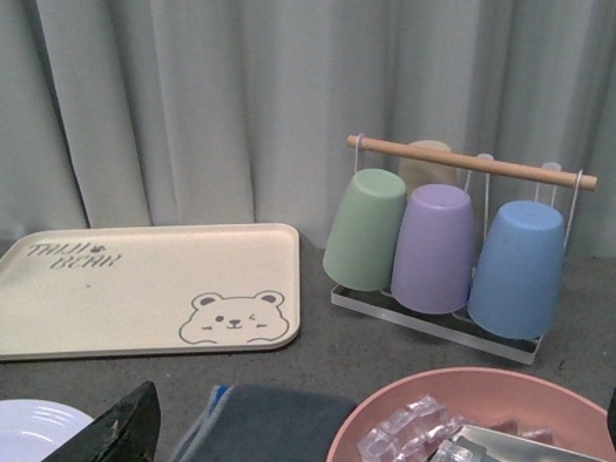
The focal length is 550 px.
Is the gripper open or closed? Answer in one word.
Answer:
Open
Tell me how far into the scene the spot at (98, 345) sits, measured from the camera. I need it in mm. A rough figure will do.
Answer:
559
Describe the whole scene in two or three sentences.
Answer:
A cream tray with a bear drawing lies on the left, and a rack on the right holds upside-down cups, including green, purple and blue ones. In front are a white dish, a folded dark grey cloth and a pink bowl holding clear, ice-like cubes and a metal object. Pale grey curtains hang behind everything.
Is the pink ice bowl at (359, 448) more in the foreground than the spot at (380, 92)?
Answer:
yes
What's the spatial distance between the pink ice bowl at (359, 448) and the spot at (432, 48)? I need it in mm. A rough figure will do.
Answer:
470
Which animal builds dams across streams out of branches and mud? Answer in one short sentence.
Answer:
Beavers build dams out of branches and mud.
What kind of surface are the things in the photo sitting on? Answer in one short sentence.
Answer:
They are sitting on a dark grey, speckled surface.
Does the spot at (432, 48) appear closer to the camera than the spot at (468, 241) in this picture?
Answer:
no
